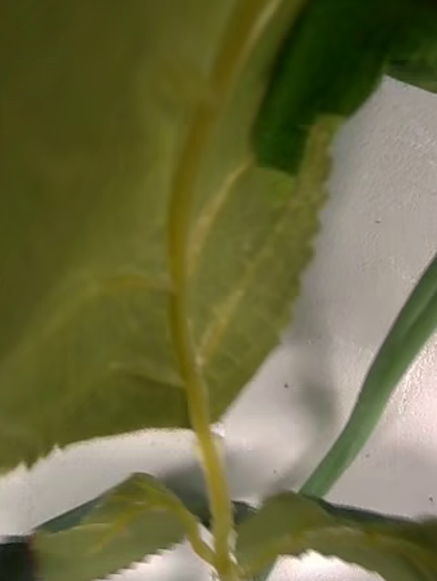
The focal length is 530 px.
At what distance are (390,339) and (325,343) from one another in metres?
0.011

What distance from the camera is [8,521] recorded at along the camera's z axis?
0.099 meters

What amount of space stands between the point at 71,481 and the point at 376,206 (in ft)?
0.236

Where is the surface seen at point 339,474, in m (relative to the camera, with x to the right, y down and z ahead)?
(0.022, 0.033, 0.094)

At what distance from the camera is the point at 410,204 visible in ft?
0.257

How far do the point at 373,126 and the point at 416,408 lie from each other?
0.157 feet

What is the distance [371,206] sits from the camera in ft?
0.258

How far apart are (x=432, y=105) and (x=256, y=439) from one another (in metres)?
0.062

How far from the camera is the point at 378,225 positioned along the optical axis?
0.079 metres

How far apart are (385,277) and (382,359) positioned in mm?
14

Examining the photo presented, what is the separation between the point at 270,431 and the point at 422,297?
0.114 feet

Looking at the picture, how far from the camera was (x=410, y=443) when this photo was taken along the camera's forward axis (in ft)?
0.299

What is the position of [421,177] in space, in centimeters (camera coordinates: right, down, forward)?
(3.0, -1.7, 7.7)

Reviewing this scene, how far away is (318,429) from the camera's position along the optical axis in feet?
0.299

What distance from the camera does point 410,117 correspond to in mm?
74

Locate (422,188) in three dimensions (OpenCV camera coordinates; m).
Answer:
(0.031, -0.015, 0.077)

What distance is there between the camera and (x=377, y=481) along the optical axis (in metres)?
0.094

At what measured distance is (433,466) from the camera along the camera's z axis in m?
0.093
